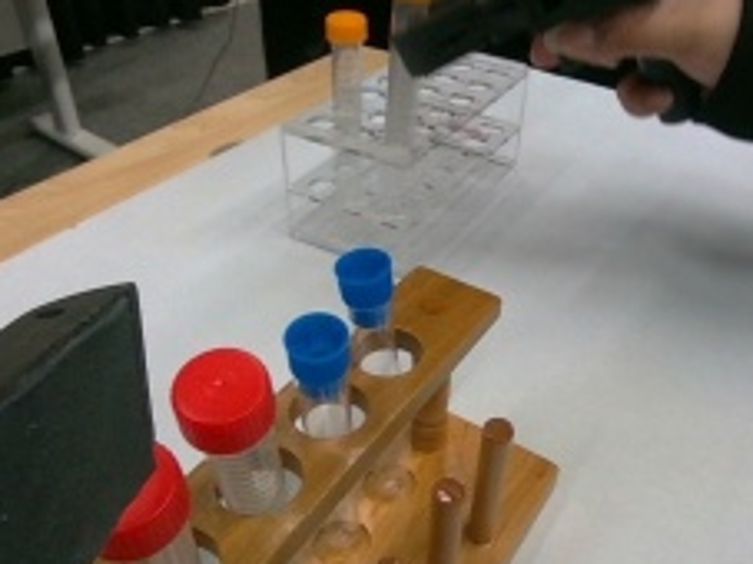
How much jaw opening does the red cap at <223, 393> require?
20 millimetres
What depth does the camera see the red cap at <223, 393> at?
149 millimetres
